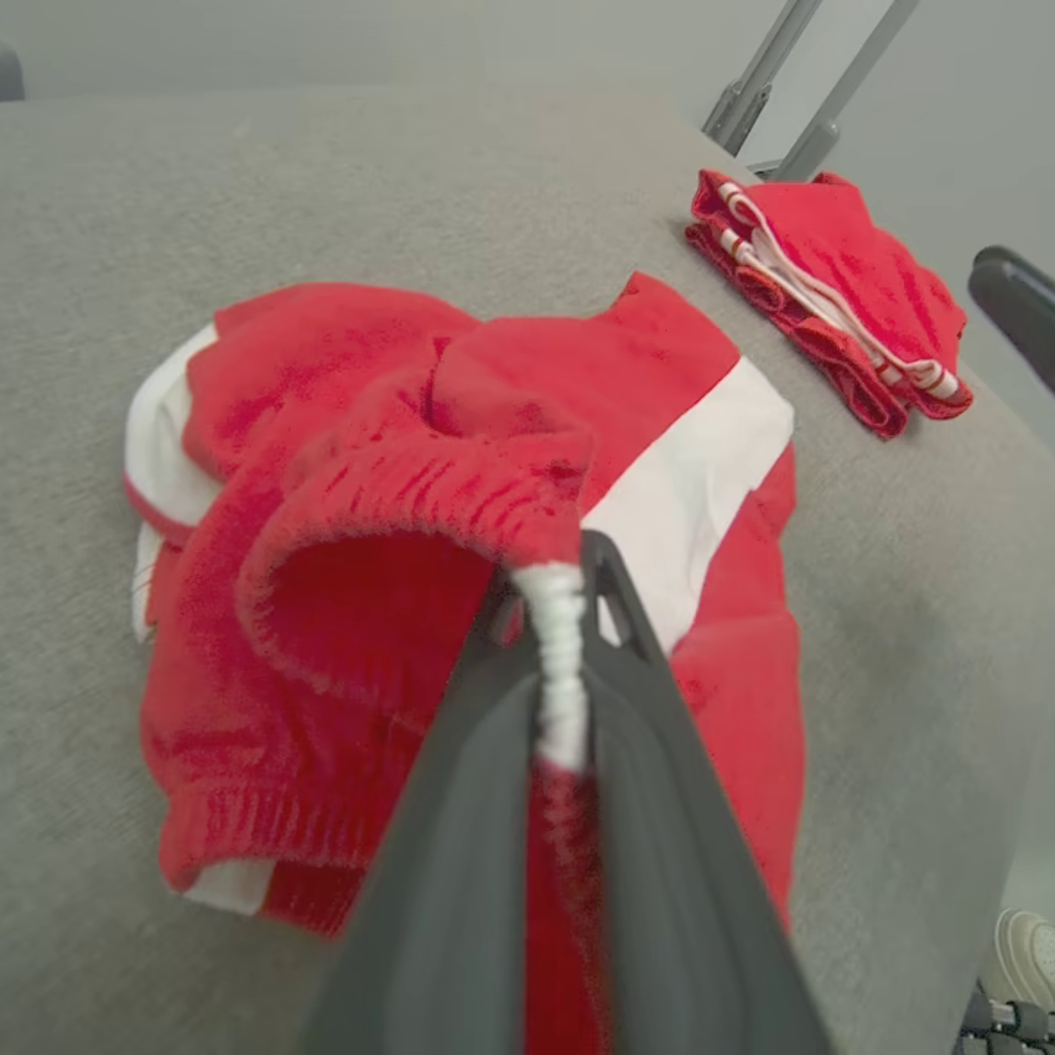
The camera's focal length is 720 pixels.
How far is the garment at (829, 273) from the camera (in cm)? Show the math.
Physical size: about 17.8 cm
Opposite edges: (747, 188), (962, 412)
Size in the image = sqrt((962 - 747)^2 + (412 - 188)^2) = 310 px
Distance from the camera = focal length * physical size / size in the image = 720 * 17.8 / 310 = 41.3 cm
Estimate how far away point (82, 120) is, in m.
0.286
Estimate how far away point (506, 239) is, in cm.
33.6
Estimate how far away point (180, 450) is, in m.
0.183
